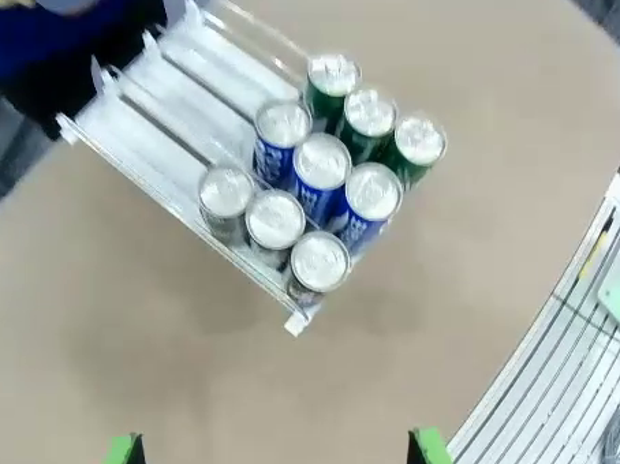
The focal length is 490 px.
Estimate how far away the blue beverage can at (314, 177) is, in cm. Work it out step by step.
True size ≈ 4.4 cm
Edges: (294, 168), (340, 188)
Size in pixels = √((340 - 294)² + (188 - 168)²) = 50 px
Distance from the camera = focal length × true size / size in pixels = 490 × 4.4 / 50 = 43.1 cm
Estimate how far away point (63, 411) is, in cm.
51.7
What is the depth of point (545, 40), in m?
0.628
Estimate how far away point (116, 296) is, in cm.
54.0
